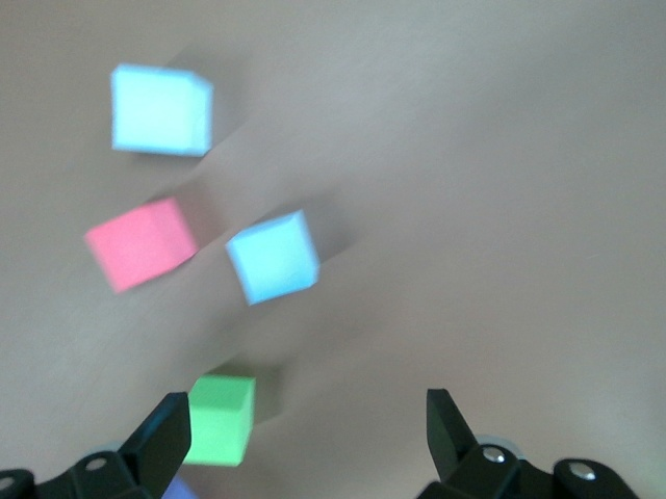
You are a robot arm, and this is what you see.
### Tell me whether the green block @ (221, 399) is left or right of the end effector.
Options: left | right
left

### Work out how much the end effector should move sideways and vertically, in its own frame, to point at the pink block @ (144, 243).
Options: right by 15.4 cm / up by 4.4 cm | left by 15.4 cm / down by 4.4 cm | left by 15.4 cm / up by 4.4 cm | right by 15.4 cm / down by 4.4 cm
left by 15.4 cm / up by 4.4 cm

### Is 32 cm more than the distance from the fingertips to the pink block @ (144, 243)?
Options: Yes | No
Yes

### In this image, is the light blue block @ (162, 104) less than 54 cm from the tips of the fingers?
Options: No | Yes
Yes

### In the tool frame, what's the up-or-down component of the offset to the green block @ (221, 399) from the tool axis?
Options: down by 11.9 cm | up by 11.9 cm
down by 11.9 cm

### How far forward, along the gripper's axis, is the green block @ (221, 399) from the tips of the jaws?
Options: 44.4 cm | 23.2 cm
23.2 cm

